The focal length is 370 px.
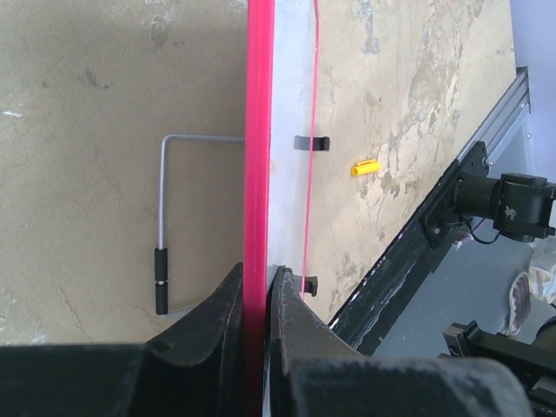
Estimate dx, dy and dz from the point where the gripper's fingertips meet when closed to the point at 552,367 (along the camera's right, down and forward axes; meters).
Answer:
(0.125, 0.043, 0.009)

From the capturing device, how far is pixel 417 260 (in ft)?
1.862

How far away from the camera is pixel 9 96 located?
0.228 meters

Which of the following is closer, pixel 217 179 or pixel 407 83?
pixel 217 179

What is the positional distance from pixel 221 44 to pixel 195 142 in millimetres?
84

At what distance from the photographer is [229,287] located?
0.381ft

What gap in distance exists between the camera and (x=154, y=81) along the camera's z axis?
281mm

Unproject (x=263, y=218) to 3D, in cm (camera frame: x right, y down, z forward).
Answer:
(-0.4, 0.3, 9.8)

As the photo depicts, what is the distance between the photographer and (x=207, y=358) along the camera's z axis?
2.48 inches

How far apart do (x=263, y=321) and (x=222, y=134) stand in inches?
9.67

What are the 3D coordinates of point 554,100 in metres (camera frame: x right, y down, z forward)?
(0.520, -0.203, 0.689)

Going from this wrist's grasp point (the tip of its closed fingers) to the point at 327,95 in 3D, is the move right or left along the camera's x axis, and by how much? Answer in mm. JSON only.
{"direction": "right", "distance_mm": 58}

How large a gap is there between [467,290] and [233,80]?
0.621 meters

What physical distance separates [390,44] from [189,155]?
28.8 cm

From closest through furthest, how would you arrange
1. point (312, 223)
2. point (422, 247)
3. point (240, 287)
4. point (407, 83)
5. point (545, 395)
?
point (240, 287), point (545, 395), point (312, 223), point (407, 83), point (422, 247)

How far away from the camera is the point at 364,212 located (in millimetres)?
473

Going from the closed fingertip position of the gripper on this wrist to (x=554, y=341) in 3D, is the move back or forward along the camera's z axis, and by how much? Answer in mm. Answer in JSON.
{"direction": "forward", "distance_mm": 31}

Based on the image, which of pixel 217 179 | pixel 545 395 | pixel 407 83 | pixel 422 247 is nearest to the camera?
pixel 545 395

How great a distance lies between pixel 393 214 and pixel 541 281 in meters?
0.633

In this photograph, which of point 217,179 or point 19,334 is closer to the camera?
point 19,334

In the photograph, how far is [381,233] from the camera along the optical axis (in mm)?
506

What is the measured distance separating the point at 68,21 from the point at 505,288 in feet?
3.072

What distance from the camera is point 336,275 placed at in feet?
1.514

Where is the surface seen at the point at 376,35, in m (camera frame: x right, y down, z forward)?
(0.113, -0.198, 0.425)

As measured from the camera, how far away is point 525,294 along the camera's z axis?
2.961 ft

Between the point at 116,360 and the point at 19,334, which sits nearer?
the point at 116,360

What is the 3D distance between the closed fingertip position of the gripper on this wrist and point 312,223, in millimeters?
272
